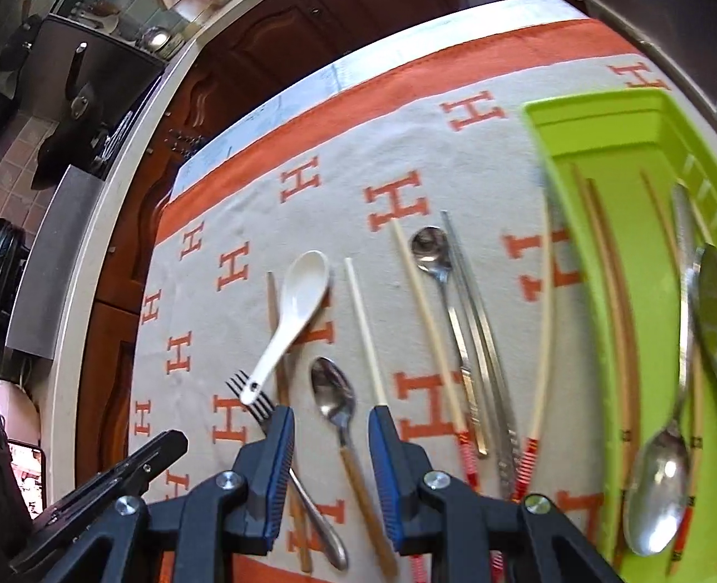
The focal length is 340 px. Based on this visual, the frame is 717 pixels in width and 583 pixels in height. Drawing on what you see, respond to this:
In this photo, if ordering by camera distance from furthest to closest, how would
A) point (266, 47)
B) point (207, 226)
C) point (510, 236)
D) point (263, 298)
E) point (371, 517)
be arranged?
1. point (266, 47)
2. point (207, 226)
3. point (263, 298)
4. point (510, 236)
5. point (371, 517)

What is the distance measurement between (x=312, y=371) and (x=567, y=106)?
0.244 metres

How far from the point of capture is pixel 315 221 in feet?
0.939

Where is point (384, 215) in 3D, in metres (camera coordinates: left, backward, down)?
(-0.020, -0.252, -0.058)

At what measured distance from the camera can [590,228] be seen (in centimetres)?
17.0

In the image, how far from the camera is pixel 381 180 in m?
0.266

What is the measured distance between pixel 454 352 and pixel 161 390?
12.41 inches

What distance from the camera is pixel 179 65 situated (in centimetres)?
64.3

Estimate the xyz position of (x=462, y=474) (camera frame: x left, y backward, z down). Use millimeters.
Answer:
(-59, -161, 98)

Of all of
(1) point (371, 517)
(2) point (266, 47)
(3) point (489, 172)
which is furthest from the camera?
(2) point (266, 47)

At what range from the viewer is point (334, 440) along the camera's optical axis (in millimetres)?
206

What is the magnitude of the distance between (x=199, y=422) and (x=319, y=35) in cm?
100.0

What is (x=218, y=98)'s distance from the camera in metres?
0.783

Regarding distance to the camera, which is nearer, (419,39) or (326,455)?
(326,455)

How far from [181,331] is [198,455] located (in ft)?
0.465

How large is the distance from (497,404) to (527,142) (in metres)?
0.184

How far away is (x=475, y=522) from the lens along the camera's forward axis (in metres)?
0.060

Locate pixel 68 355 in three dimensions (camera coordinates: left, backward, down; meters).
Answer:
(0.408, -0.345, 0.079)

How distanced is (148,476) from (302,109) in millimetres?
413

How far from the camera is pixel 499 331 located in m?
0.182

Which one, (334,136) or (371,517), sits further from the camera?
(334,136)

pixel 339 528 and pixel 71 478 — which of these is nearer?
pixel 339 528

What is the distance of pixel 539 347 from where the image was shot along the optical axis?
0.167 metres
